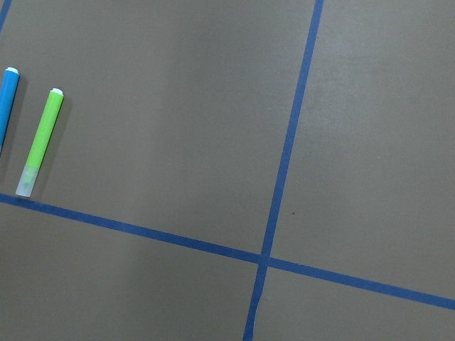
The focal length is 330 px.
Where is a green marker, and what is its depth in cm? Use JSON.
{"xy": [43, 134], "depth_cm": 38.7}
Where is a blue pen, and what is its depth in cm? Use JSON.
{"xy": [10, 82], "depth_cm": 39.9}
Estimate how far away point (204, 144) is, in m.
0.385
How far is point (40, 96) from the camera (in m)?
0.407
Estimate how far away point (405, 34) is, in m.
0.392
